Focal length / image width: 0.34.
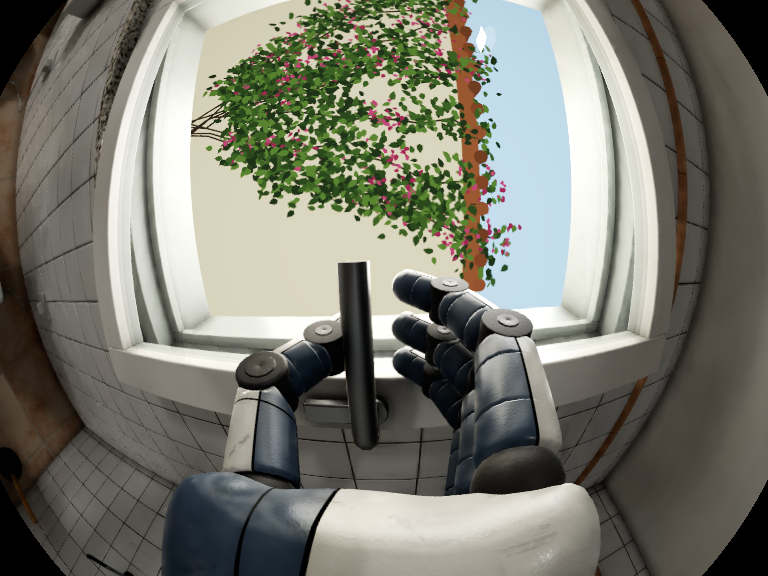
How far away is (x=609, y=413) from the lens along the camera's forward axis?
0.971ft

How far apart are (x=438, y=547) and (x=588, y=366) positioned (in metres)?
0.214

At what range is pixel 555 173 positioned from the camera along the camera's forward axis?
5.236 feet

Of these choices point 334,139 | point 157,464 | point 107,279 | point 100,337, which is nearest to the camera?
point 107,279

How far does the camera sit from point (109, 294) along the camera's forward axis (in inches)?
6.26

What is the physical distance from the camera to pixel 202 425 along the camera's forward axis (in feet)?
1.017

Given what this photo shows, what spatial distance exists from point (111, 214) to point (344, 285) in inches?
11.01

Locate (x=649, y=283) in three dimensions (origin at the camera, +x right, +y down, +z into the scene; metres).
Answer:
(0.256, -0.004, 0.155)

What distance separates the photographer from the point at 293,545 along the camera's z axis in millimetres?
18

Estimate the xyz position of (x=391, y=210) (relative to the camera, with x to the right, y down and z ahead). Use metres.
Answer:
(0.034, -0.348, 1.127)

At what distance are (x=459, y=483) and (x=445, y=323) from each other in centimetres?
5.9

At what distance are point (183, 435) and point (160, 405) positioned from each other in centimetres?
7.5

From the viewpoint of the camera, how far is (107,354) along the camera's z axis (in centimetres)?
28.4

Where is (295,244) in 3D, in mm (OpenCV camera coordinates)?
(-475, -234, 1321)

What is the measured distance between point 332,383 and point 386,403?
0.125 feet

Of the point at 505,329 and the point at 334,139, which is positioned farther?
the point at 334,139

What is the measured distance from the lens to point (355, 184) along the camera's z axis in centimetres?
108.8

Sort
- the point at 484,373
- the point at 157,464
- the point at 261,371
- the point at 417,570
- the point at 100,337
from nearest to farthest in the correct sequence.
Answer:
the point at 417,570
the point at 484,373
the point at 261,371
the point at 100,337
the point at 157,464

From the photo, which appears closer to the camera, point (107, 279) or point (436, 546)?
point (436, 546)

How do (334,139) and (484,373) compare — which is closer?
(484,373)

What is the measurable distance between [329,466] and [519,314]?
377 mm

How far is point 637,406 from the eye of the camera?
29.9cm

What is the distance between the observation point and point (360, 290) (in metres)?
0.104
